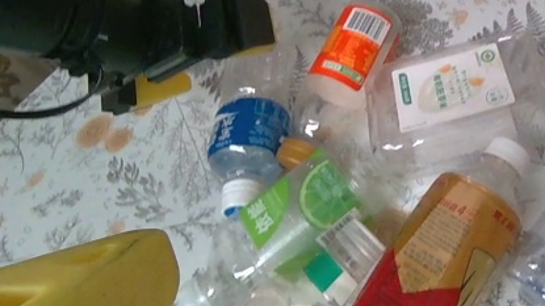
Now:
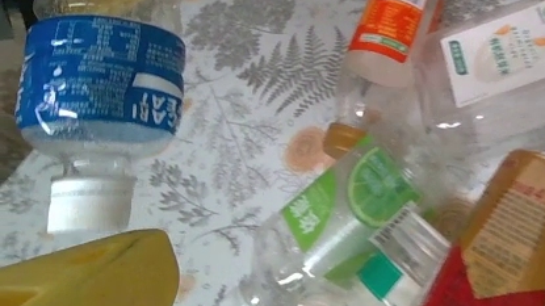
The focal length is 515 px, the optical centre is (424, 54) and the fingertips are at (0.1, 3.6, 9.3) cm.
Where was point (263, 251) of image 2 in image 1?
[217, 247]
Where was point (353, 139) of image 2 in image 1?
[305, 154]
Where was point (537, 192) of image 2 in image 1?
[460, 208]
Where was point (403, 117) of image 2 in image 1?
[352, 135]
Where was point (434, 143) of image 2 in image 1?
[377, 161]
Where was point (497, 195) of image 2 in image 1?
[427, 208]
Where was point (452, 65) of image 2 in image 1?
[399, 94]
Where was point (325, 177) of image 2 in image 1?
[279, 185]
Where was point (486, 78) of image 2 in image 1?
[427, 108]
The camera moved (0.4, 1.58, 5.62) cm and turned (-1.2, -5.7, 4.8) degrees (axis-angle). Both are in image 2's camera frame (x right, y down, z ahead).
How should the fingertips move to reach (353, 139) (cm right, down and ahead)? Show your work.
Match in image 1: (305, 154)
Lens distortion: small, but the parallax is too slight for a reliable depth
Depth by eye ≈ 35.3 cm
Right of the camera = (x - centre x) · depth / focal length = (353 - 424) · 35.3 / 515 = -4.9 cm
Down from the camera = (y - centre y) · depth / focal length = (139 - 54) · 35.3 / 515 = 5.8 cm
From the fingertips = (right, down, depth) - fingertips = (-4.9, 5.8, 35.3) - (0.1, 3.6, 9.3) = (-5.0, 2.2, 26.0) cm
Would the fingertips close on that exact spot? no
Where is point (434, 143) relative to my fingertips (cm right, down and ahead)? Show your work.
Match in image 1: (377, 161)
Lens distortion: small
With the camera's turn undone = (377, 161) rotated by (1.2, 5.7, -4.8) degrees = (437, 151)
Shift in y = 151 - 143 = 8 px, too small to triangulate
Depth by eye ≈ 32.9 cm
Right of the camera = (x - centre x) · depth / focal length = (434 - 424) · 32.9 / 515 = 0.6 cm
Down from the camera = (y - centre y) · depth / focal length = (143 - 54) · 32.9 / 515 = 5.7 cm
From the fingertips = (right, down, depth) - fingertips = (0.6, 5.7, 32.9) - (0.1, 3.6, 9.3) = (0.5, 2.1, 23.6) cm
Would the fingertips close on that exact spot? no
